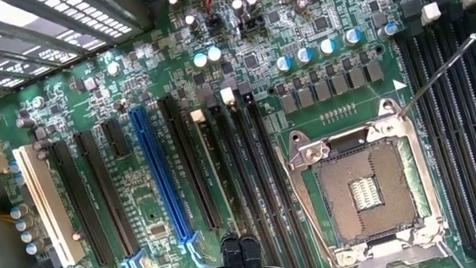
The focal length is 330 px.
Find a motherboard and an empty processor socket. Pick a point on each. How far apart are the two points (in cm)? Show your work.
Motherboard: at (155, 82), depth ≈ 21.3 cm
Empty processor socket: at (365, 191), depth ≈ 20.5 cm
Gap across the image ≈ 14.8 cm
Depth gap = 21.3 - 20.5 = 0.8 cm
Distance = sqrt(gap across the image^2 + depth gap^2) = sqrt(14.8^2 + 0.8^2) = 14.8 cm
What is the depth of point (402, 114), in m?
0.188
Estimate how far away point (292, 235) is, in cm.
21.3
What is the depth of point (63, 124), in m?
0.224
